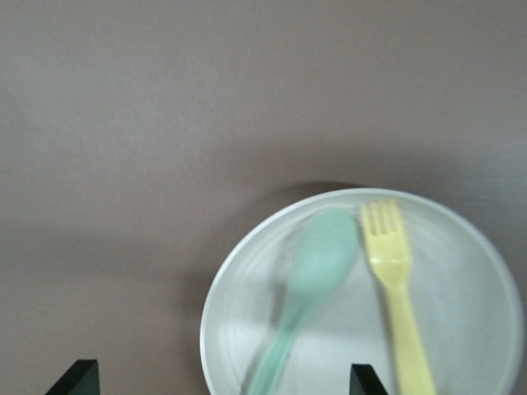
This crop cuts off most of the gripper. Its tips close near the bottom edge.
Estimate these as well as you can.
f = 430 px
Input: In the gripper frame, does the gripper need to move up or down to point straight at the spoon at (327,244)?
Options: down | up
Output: up
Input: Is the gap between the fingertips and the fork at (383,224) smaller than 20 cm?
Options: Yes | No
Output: Yes
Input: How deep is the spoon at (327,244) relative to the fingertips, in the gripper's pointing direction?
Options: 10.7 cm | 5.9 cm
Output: 10.7 cm
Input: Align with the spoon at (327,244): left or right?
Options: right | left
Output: right
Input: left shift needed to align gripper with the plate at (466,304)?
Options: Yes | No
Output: No
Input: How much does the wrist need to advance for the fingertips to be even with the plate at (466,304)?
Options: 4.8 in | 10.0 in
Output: 4.8 in
